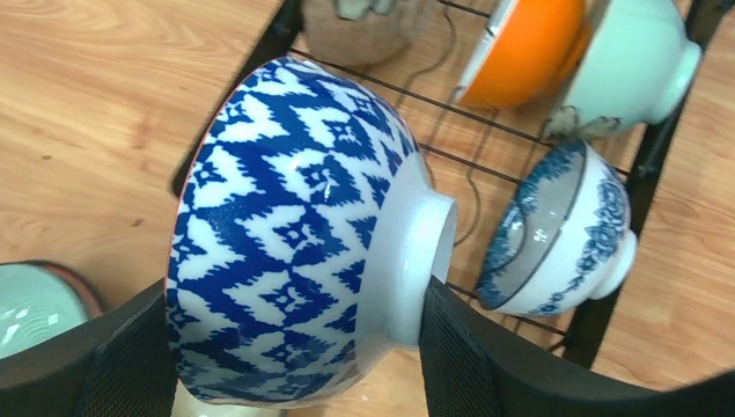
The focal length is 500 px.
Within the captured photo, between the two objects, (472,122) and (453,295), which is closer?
(453,295)

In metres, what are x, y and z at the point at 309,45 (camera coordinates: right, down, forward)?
(-0.042, -0.116, 0.355)

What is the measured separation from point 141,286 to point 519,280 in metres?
0.28

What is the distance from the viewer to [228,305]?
111 mm

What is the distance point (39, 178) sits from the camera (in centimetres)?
40.8

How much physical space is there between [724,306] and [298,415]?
1.012 ft

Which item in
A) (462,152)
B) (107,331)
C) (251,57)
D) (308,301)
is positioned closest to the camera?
(107,331)

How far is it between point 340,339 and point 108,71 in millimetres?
423

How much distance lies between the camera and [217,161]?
11.1 cm

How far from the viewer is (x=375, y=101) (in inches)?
5.67

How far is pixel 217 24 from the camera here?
0.45 meters

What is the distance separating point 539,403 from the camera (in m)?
0.07

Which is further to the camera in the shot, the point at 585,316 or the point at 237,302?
the point at 585,316

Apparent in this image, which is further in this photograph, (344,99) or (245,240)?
(344,99)

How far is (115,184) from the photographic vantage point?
0.41 metres

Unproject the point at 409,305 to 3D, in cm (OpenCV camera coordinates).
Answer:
(1.1, 2.7, 13.8)

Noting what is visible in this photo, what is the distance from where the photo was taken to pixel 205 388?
123 mm

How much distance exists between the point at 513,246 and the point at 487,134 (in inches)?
3.81

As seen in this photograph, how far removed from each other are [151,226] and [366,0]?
0.24m

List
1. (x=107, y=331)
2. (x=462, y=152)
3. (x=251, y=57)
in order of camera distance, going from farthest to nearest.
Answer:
(x=462, y=152) → (x=251, y=57) → (x=107, y=331)

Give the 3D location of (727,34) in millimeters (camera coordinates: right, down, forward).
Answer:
(291, -141, 432)

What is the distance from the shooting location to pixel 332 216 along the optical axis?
0.381ft

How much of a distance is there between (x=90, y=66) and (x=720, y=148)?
0.53 metres
